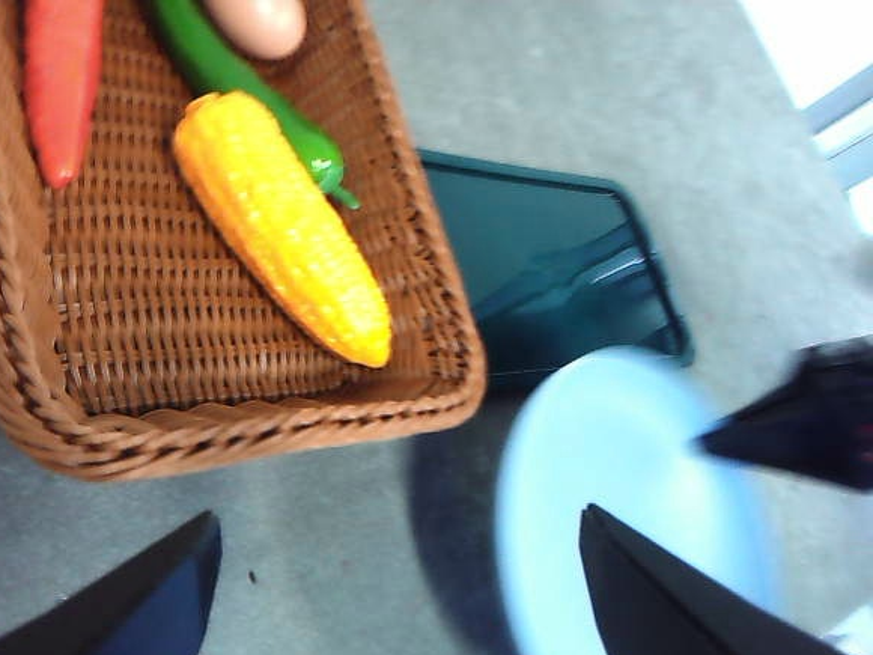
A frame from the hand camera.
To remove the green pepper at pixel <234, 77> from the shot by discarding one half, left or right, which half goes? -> left
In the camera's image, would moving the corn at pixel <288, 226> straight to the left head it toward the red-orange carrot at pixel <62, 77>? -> yes
